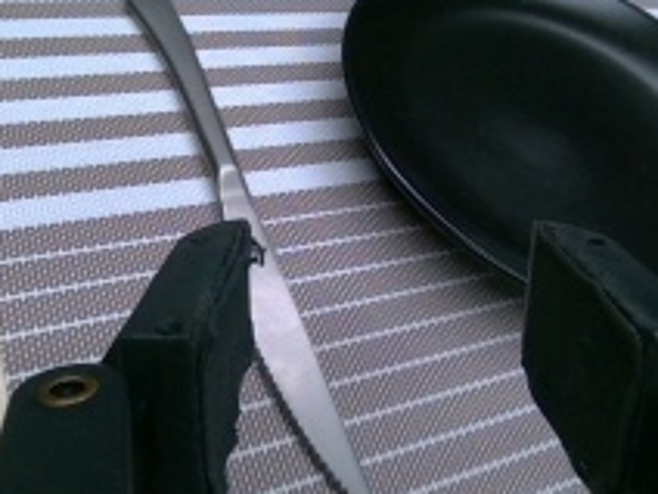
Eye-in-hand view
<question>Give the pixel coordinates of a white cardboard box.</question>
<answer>Not found</answer>
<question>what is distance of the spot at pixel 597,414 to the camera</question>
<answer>0.083 metres</answer>
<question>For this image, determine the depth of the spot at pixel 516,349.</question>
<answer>0.235 metres</answer>
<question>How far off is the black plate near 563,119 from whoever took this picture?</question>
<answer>0.306 metres</answer>
